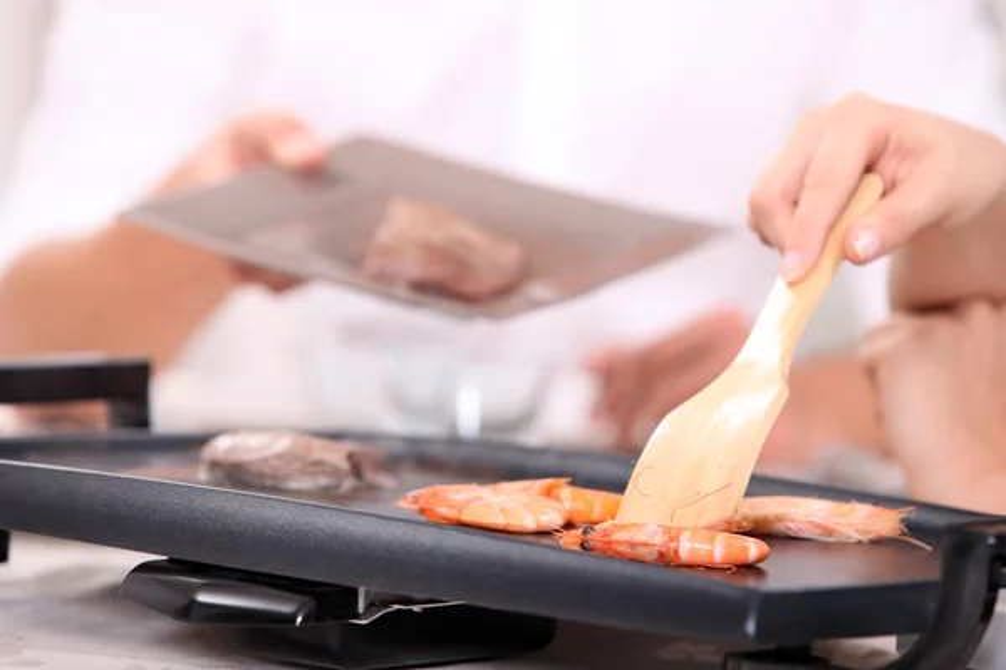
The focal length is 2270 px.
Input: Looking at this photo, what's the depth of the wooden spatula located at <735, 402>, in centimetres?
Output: Roughly 92.9 centimetres from the viewpoint.
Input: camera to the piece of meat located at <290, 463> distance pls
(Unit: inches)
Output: Close to 41.0 inches.
